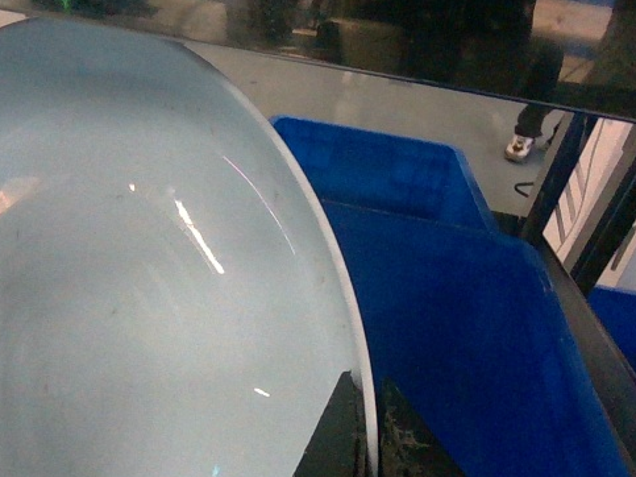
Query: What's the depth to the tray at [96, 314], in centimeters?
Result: 13.2 centimeters
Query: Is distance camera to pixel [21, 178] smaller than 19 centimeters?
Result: yep
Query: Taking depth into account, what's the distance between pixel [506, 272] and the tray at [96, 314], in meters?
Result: 0.429 meters
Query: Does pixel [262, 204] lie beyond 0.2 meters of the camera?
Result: nope
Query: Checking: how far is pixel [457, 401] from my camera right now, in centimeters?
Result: 51.7 centimeters
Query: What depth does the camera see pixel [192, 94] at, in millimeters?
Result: 113 millimeters
